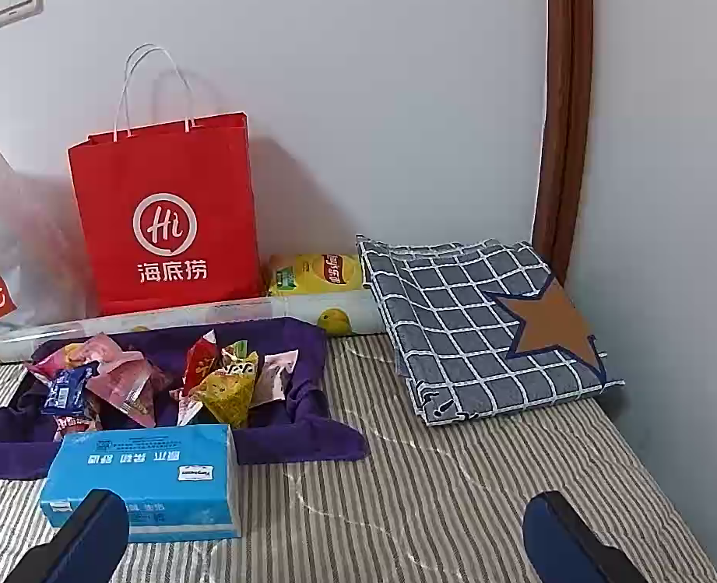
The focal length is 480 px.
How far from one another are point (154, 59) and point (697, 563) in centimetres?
84.9

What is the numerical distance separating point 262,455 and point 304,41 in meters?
0.533

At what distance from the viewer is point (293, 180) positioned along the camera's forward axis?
0.689 m

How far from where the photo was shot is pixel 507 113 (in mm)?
691

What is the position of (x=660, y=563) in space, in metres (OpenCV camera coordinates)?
(0.264, 0.216, 0.298)

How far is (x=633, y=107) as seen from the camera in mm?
537

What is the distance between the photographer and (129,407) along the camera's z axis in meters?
0.435

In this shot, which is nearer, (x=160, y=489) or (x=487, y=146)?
(x=160, y=489)

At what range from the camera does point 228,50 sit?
0.586 meters

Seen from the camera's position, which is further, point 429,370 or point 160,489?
point 429,370

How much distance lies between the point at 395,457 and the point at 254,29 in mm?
567

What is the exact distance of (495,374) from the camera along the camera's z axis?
50.0 cm

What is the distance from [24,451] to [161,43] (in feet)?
1.769

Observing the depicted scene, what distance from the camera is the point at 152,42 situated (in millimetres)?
556

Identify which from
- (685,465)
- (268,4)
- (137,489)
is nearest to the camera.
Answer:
(137,489)

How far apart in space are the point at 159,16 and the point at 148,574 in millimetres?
660

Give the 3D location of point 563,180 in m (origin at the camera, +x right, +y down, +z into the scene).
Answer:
(0.328, -0.185, 0.708)

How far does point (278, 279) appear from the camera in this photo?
0.664 m

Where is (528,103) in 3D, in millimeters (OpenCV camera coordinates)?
(271, -304, 688)

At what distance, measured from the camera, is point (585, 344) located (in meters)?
0.544

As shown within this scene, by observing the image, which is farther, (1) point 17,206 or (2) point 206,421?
(1) point 17,206

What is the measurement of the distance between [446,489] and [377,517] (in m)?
0.069

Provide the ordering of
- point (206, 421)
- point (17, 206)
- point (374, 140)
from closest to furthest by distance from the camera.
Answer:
point (206, 421)
point (17, 206)
point (374, 140)
